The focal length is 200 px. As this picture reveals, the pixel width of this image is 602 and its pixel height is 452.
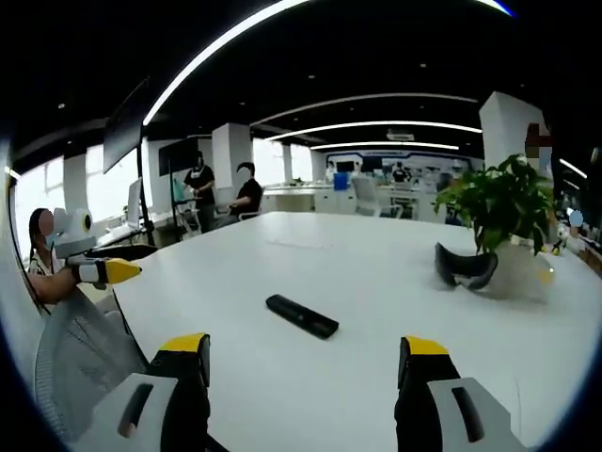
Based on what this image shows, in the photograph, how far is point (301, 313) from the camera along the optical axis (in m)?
0.322

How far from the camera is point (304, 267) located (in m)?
0.530

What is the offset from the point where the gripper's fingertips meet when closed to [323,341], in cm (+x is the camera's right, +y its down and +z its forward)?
(2.0, 9.8, 14.9)

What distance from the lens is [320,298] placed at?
39.1 centimetres

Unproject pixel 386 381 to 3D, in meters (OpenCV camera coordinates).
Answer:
(0.106, 0.179, 0.190)

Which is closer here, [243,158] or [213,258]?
[213,258]

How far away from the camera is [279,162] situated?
4991mm

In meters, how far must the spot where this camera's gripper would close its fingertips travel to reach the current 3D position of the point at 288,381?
0.151

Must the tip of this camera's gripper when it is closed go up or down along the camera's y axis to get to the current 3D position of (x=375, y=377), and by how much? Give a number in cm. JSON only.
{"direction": "down", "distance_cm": 12.0}

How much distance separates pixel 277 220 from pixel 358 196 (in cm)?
145.5

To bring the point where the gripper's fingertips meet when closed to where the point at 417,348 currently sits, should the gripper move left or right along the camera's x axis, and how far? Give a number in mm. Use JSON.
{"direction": "right", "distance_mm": 49}

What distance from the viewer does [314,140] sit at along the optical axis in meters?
5.046

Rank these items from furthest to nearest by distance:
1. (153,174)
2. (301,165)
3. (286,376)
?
(301,165) → (153,174) → (286,376)

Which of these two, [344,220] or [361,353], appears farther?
[344,220]

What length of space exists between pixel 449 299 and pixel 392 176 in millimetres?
5359

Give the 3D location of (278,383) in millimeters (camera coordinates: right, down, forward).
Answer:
(-30, 181, 205)

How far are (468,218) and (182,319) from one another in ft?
2.299

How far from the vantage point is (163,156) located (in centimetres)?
156.5

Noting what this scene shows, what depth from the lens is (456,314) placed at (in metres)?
0.276

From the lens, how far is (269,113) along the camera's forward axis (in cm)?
337.4

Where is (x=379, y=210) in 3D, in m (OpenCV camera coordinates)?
(0.823, -0.331, 2.000)

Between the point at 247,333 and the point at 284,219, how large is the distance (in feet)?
2.907

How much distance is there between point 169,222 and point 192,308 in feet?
6.599

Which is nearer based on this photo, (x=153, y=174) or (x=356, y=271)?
(x=356, y=271)

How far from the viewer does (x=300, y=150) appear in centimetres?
496.9

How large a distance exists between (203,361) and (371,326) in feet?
0.937

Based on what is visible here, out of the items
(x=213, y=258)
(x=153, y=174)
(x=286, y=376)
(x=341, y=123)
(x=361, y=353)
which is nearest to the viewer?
(x=286, y=376)
